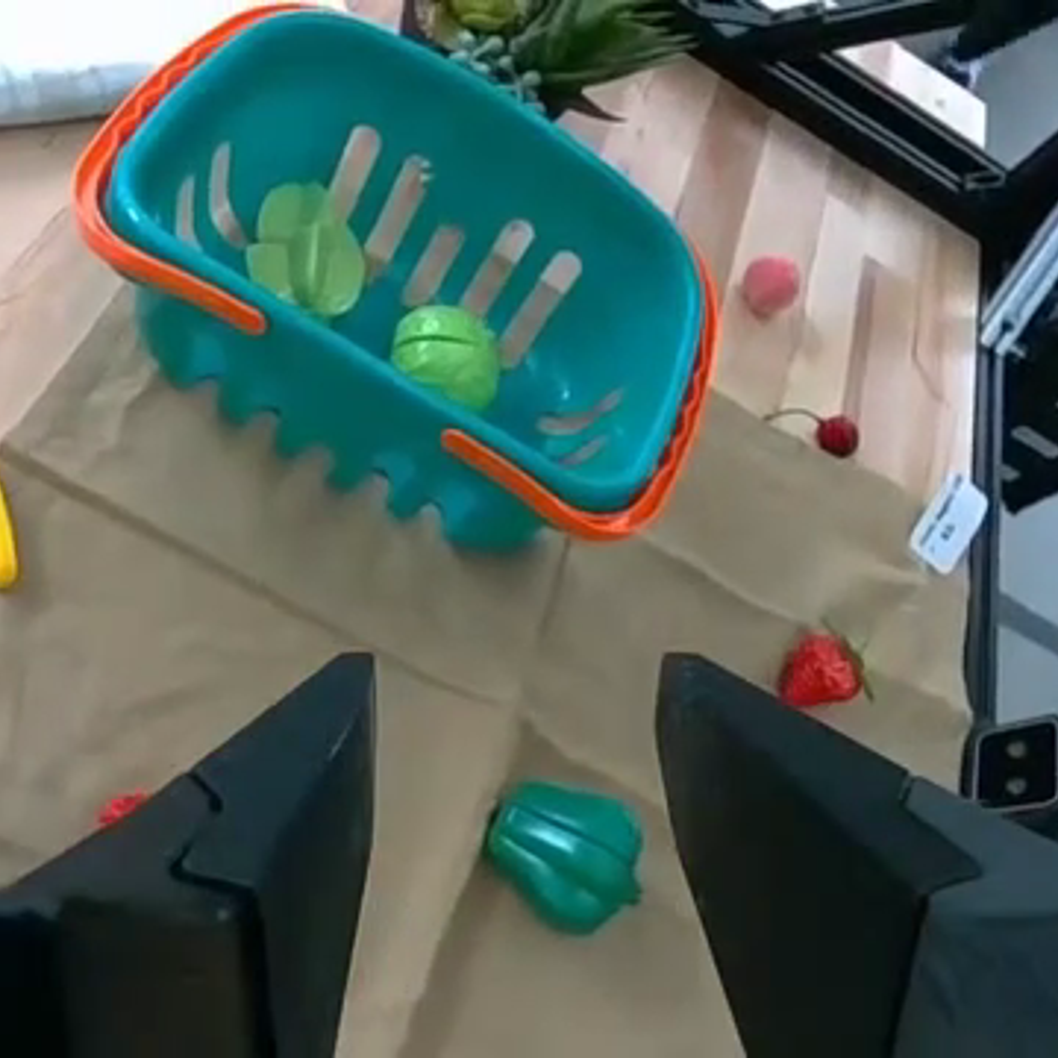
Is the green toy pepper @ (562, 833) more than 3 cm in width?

yes

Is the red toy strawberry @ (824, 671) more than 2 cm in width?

yes

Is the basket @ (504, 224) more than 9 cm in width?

yes

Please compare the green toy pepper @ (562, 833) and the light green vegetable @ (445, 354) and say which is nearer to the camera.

the green toy pepper

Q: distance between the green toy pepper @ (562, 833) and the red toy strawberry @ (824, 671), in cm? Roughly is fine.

16 cm

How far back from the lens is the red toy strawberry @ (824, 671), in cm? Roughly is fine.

43 cm

